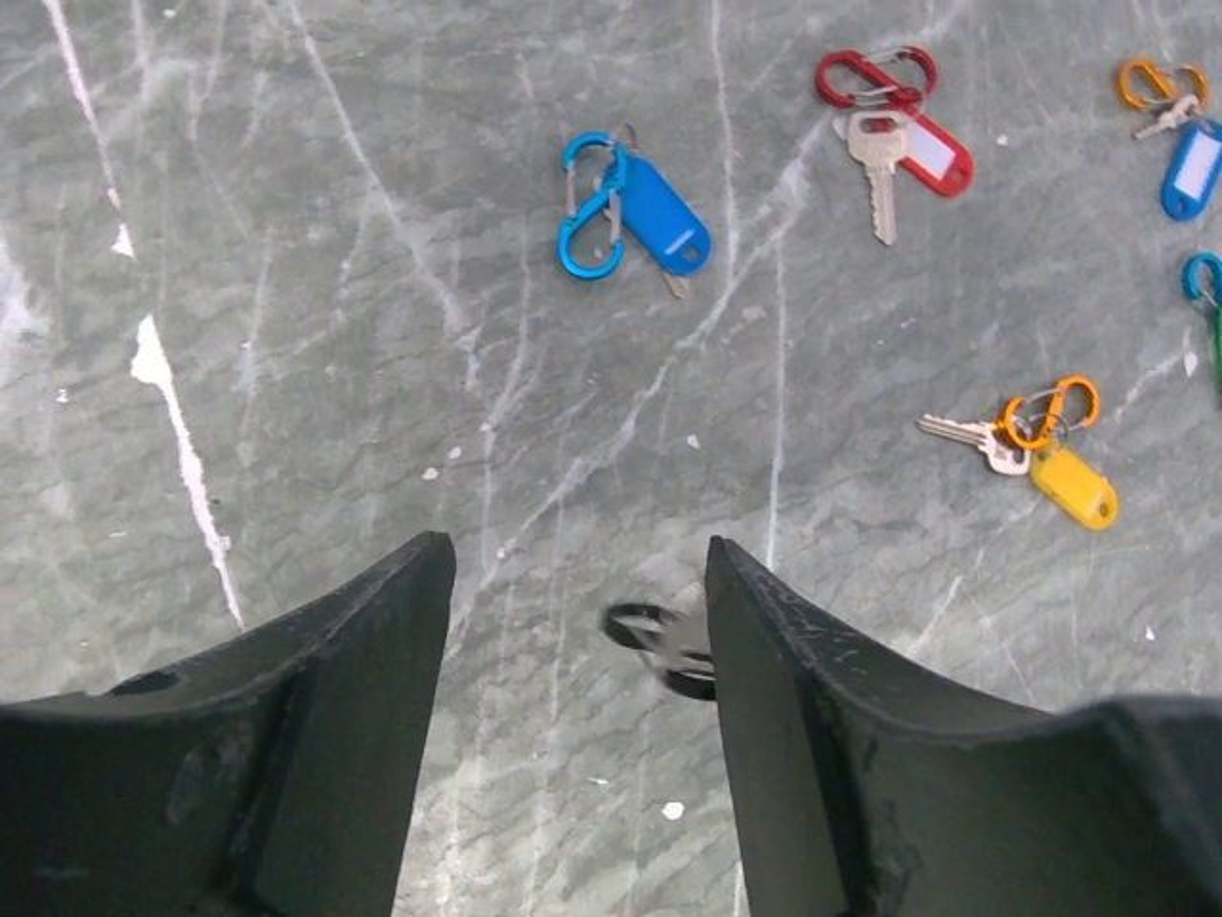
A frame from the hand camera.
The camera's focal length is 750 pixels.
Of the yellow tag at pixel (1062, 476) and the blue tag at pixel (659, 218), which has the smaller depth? the blue tag
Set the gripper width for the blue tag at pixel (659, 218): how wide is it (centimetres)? 2.2 centimetres
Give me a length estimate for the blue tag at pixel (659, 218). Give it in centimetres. 4.1 centimetres
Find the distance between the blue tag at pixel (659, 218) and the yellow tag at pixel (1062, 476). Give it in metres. 0.199 metres
